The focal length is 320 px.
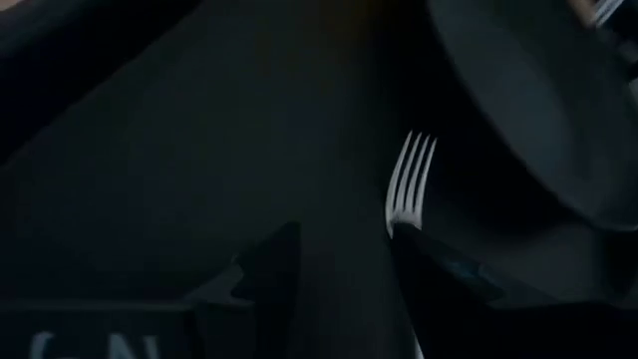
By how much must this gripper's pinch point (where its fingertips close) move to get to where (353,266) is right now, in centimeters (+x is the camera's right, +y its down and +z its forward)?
(0.4, 1.8, 3.4)

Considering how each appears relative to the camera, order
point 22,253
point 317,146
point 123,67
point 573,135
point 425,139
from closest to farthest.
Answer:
1. point 22,253
2. point 123,67
3. point 317,146
4. point 425,139
5. point 573,135

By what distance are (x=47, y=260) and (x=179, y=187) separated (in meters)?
0.044

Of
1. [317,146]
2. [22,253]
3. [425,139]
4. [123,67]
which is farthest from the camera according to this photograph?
[425,139]

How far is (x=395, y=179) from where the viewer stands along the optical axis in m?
0.174

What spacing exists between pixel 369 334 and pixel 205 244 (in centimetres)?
7.7

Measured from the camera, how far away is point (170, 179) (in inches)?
4.74

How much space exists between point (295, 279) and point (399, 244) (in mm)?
33

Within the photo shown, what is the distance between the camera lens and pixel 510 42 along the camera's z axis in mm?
286

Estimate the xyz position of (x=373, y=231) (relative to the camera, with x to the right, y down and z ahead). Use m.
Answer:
(0.025, 0.024, 0.156)

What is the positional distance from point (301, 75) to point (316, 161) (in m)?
0.049

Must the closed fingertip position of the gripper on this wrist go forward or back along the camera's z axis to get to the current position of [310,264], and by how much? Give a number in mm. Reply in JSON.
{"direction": "forward", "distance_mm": 25}

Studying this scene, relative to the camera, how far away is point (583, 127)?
0.901ft

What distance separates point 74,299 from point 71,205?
0.029 meters

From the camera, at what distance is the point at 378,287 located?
5.75 inches

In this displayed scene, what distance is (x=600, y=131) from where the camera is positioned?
274 mm

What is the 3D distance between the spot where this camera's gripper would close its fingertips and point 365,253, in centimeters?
4.3

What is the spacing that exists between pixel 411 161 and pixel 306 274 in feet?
0.300

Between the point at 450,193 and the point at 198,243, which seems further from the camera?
the point at 450,193

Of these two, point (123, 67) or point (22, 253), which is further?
point (123, 67)

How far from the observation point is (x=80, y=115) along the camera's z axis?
11.3cm

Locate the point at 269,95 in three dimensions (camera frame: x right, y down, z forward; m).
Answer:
(-0.025, -0.042, 0.155)

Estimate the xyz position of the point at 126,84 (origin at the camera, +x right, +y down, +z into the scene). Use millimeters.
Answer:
(-76, -38, 124)

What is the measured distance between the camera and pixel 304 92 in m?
0.167

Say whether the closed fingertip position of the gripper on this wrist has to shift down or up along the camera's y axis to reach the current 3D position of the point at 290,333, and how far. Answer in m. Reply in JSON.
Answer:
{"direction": "down", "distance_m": 0.037}

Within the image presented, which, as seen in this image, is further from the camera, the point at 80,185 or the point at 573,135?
the point at 573,135

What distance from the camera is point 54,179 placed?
10.3cm
